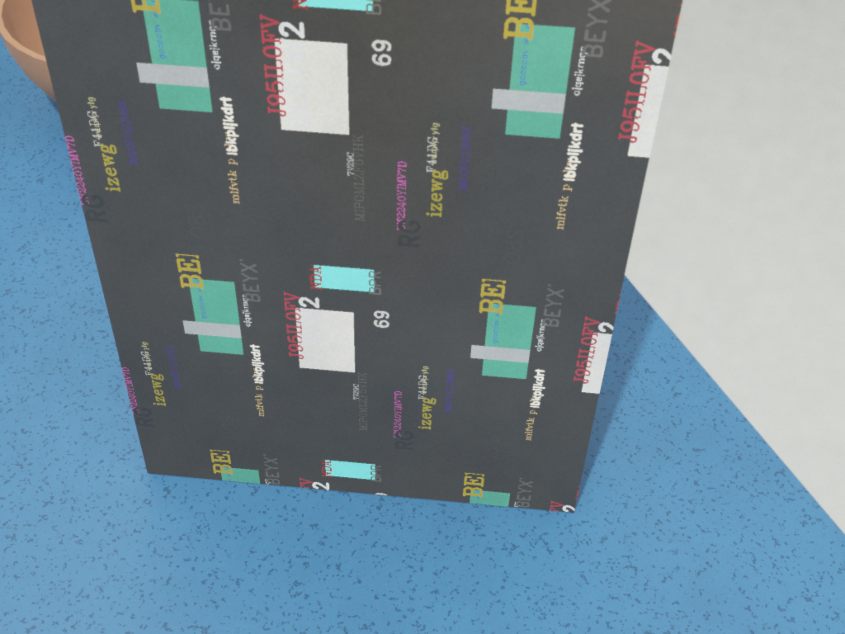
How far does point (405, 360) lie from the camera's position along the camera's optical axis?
0.305 meters

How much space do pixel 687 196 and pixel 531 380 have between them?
66.03 inches

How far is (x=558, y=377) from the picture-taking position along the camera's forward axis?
30.4 cm

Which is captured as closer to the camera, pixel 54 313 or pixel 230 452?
pixel 230 452

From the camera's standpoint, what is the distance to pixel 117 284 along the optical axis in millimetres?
295

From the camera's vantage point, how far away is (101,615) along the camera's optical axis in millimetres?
316

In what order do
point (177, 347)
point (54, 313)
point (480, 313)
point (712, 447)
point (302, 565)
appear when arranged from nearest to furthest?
point (480, 313) → point (177, 347) → point (302, 565) → point (712, 447) → point (54, 313)

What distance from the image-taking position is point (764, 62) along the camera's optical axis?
226.0 centimetres

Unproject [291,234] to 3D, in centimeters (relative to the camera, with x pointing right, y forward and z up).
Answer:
(-3.4, 27.6, 2.2)

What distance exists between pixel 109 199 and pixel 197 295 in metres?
0.037

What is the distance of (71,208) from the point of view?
457mm

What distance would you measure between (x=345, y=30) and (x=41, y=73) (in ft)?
0.883

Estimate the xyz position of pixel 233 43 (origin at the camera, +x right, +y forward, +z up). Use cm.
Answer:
(-4.3, 23.9, 6.2)

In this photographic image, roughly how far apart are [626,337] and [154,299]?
191 mm

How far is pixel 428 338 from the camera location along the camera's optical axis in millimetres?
298

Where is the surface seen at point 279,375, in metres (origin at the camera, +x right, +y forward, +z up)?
(-0.043, 0.314, -0.017)

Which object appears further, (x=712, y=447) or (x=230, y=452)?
(x=712, y=447)

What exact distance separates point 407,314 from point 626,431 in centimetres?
12.0

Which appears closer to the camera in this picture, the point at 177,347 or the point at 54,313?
the point at 177,347

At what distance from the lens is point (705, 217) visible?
6.109 ft

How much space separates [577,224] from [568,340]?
0.134 ft

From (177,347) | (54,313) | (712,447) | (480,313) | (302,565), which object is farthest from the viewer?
(54,313)

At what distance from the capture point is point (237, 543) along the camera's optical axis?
336 millimetres
